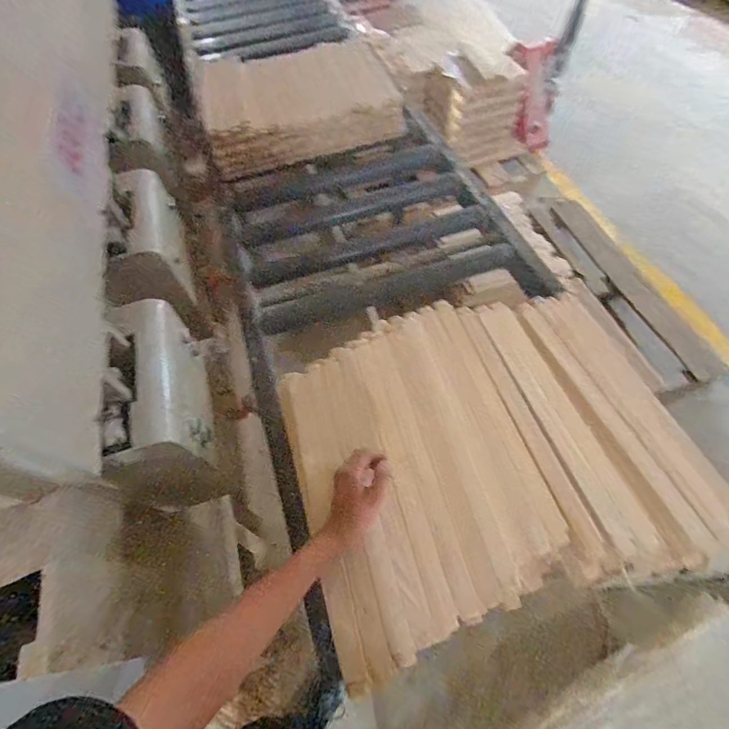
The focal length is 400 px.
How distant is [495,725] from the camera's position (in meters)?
1.021

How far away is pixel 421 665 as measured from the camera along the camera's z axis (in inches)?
45.97

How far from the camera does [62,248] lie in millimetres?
585

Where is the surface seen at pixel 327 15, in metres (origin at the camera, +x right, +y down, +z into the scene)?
(-0.178, -1.682, 1.952)

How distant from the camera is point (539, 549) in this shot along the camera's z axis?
548mm

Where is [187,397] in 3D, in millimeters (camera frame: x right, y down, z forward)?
(-306, 57, 698)

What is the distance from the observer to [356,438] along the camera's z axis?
2.023ft

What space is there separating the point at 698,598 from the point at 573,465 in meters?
0.233

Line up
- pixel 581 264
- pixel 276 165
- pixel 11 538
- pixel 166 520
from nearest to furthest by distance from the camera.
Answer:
pixel 11 538, pixel 166 520, pixel 276 165, pixel 581 264

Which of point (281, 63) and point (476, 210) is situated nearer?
point (476, 210)

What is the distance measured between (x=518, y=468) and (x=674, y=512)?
204 mm

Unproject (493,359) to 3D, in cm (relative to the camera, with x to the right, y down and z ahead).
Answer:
(22.3, -0.8, 69.9)

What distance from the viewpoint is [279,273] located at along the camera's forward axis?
3.413 ft

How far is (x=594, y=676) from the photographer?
531 mm

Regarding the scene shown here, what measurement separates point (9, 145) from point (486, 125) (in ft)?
6.751

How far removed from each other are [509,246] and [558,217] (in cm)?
138.4

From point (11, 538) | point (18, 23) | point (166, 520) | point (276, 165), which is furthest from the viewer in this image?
point (276, 165)

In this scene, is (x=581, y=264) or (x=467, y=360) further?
(x=581, y=264)

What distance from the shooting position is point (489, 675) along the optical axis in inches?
42.97

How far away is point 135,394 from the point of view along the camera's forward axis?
656 mm

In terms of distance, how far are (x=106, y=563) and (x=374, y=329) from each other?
549mm

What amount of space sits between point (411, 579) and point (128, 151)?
48.62 inches
